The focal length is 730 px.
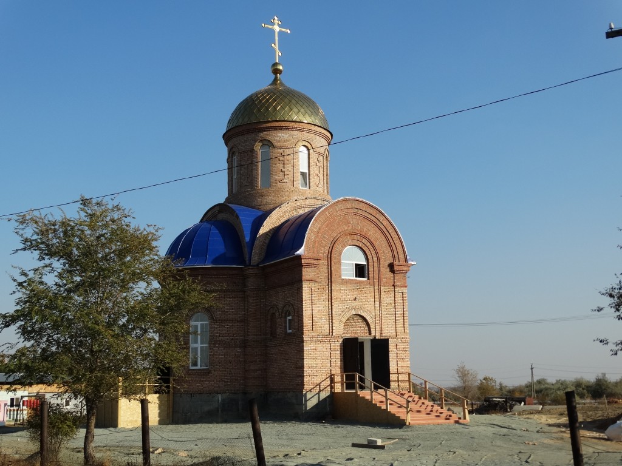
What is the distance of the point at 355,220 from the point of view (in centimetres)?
2372

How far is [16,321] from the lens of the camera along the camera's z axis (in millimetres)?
14523

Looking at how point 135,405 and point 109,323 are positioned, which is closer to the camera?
point 109,323

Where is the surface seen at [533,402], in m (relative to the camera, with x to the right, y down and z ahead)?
(10.70, 8.18, 35.03)

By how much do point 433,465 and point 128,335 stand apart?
6.58m

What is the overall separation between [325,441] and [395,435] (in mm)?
1733

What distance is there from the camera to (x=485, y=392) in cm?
4569

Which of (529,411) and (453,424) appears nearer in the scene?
(453,424)

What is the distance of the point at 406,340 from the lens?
23.6 metres

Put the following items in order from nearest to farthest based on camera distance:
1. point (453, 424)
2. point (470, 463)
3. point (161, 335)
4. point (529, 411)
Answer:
point (470, 463), point (161, 335), point (453, 424), point (529, 411)

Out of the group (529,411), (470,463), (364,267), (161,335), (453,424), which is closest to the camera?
(470,463)

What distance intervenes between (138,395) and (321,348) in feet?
25.2

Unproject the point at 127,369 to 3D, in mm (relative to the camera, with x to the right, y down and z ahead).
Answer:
(-3777, 2825, 14984)

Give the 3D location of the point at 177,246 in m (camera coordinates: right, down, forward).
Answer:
(-4.59, 0.47, 25.00)

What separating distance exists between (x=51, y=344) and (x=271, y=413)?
9.39 meters

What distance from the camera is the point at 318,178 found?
2738cm

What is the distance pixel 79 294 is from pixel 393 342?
37.7ft

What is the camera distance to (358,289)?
23.2m

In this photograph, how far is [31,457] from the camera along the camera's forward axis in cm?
1450

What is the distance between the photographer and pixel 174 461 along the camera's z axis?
1438 cm

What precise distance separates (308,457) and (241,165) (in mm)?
15170

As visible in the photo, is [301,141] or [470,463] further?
[301,141]

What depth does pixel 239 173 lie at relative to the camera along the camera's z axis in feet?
90.3
